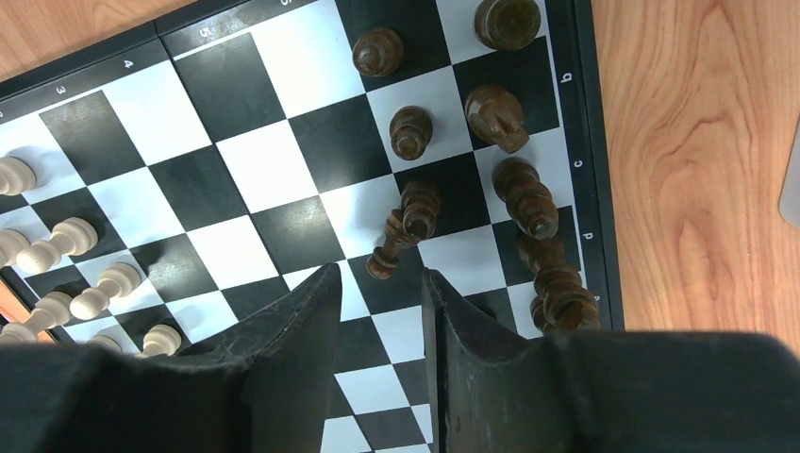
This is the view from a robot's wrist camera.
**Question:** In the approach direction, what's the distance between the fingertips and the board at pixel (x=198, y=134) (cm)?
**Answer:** 4.5 centimetres from the fingertips.

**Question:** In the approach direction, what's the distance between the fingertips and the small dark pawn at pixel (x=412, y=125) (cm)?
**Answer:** 3.0 centimetres from the fingertips.

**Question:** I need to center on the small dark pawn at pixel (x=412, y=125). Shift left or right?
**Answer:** Should be right.

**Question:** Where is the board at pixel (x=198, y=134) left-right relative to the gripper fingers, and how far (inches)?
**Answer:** From here, 2.8 inches left.

